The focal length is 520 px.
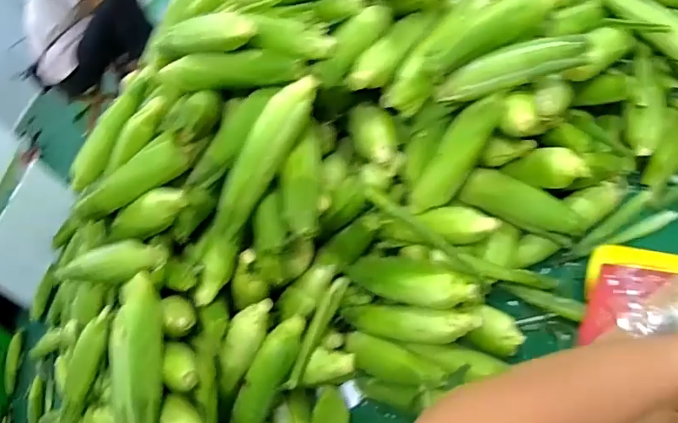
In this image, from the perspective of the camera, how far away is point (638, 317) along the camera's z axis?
1.470 ft

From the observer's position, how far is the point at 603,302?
0.475 meters

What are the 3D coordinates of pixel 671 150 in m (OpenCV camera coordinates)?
(0.504, -0.104, 0.678)

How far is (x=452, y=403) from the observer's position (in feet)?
0.949

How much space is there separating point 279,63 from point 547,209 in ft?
1.406

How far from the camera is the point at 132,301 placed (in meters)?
0.657

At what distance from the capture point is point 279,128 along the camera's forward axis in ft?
2.138

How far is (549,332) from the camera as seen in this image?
26.13 inches

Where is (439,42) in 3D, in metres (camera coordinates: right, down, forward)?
(0.124, -0.227, 0.661)

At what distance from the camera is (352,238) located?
756mm

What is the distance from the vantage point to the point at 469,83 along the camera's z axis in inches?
25.90

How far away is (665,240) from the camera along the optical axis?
2.163 feet

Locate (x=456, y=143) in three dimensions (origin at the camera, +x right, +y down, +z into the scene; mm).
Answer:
(154, -91, 674)
